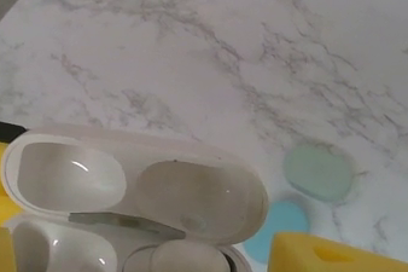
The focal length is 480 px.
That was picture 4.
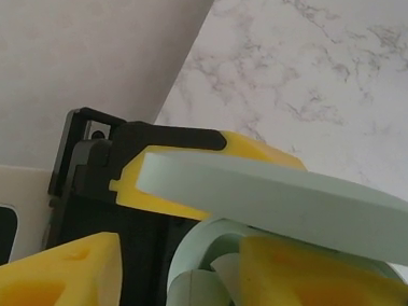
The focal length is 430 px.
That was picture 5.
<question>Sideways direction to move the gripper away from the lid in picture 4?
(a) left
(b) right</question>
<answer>b</answer>
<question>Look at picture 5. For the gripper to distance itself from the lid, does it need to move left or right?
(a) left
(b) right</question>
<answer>a</answer>
